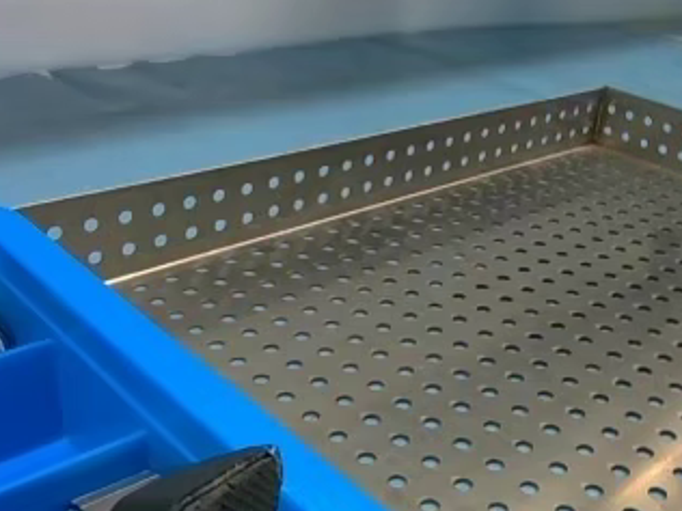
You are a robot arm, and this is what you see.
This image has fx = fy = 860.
[request] Estimate how far from the lens the spot at pixel (655, 404) is. I need it in centimeters. Round it.
[reply] 32 cm
[request] need distance the spot at pixel (342, 190) to the spot at pixel (655, 404)
I need it in centimeters. Round it.
[reply] 22 cm
[request] Of the spot at pixel (113, 307) and the spot at pixel (478, 315), which is a longer way from the camera?
[reply] The spot at pixel (478, 315)
